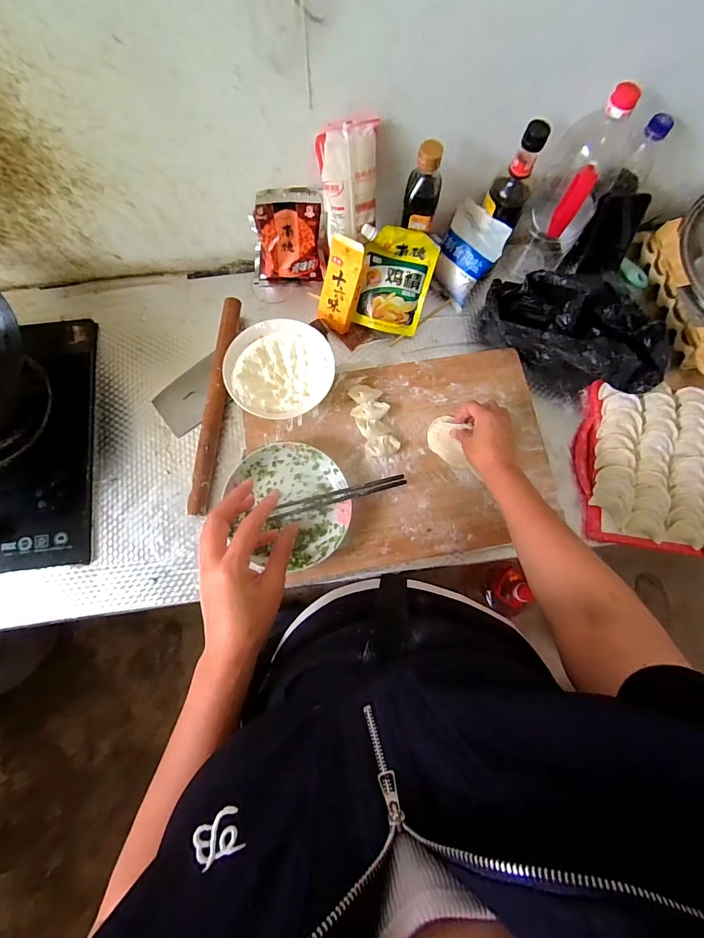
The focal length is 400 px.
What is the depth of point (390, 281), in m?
0.65
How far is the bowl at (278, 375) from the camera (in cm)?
65.0
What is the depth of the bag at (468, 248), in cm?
68.7
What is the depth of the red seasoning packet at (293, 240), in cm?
68.7
